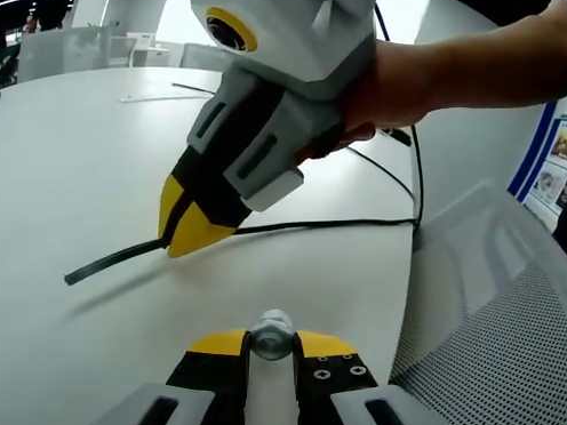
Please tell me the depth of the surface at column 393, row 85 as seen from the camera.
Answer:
approx. 0.112 m
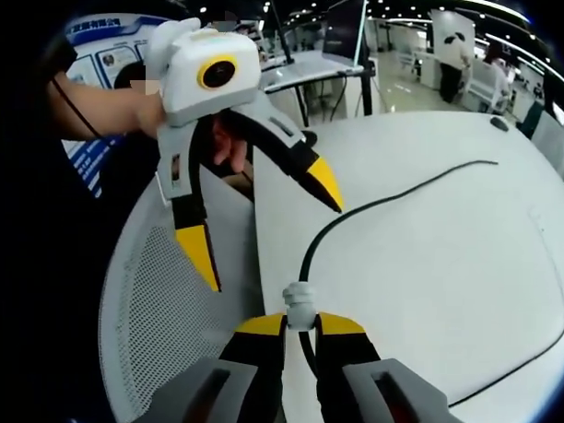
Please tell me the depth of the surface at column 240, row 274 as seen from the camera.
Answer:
approx. 0.277 m
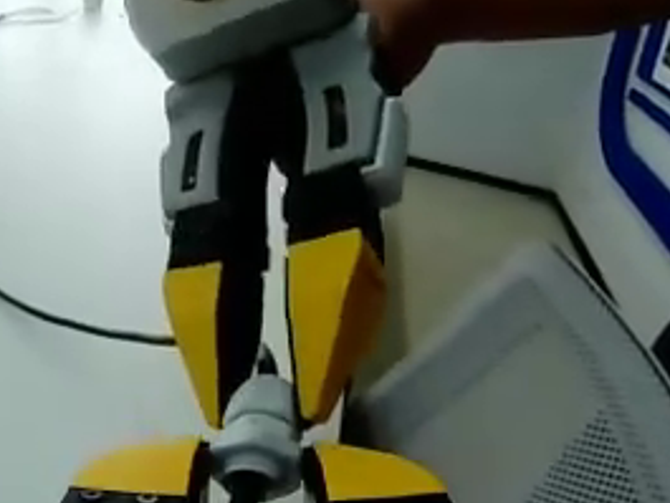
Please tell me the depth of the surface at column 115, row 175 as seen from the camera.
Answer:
approx. 0.545 m
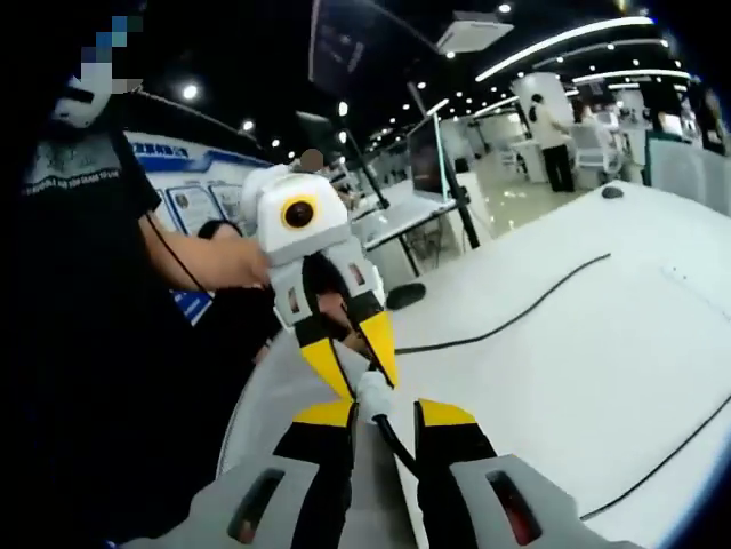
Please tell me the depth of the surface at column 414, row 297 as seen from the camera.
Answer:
approx. 0.545 m
